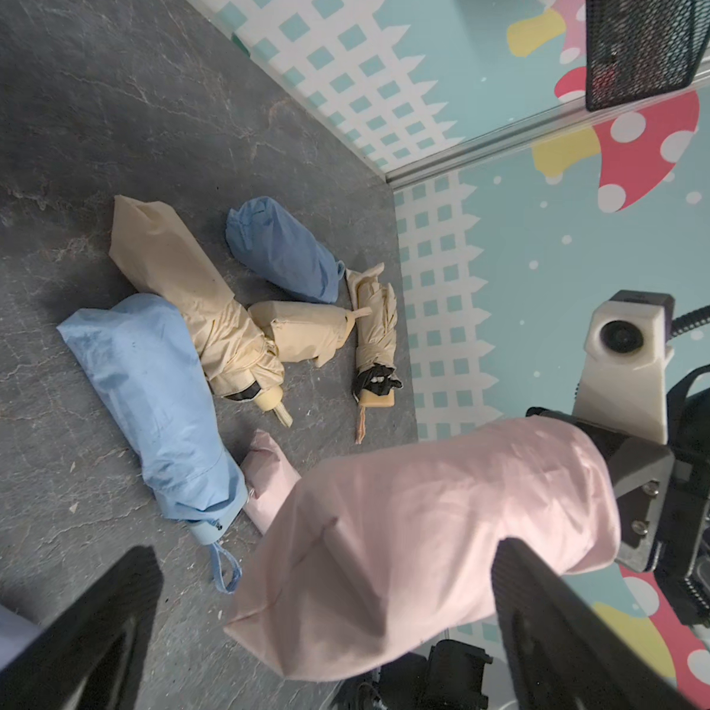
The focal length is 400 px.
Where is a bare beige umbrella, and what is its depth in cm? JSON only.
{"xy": [160, 257], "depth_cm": 27.4}
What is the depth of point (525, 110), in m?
0.703
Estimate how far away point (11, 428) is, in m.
0.231
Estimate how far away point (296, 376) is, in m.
0.471
